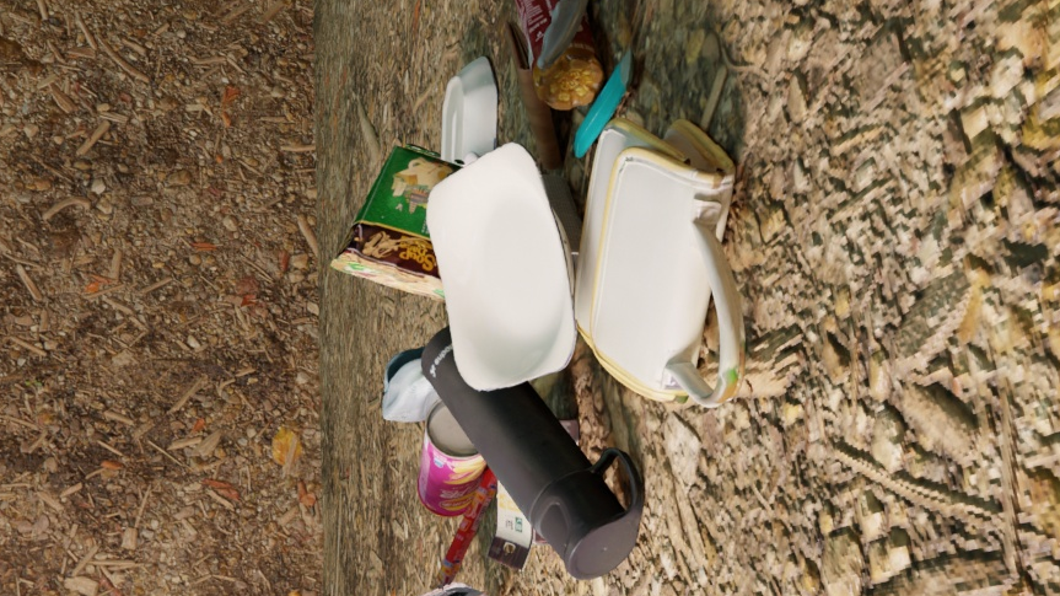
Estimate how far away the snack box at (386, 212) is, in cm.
93.4
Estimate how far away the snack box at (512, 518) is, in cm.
97.9
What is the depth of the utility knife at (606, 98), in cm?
88.4
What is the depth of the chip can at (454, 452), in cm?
116.9
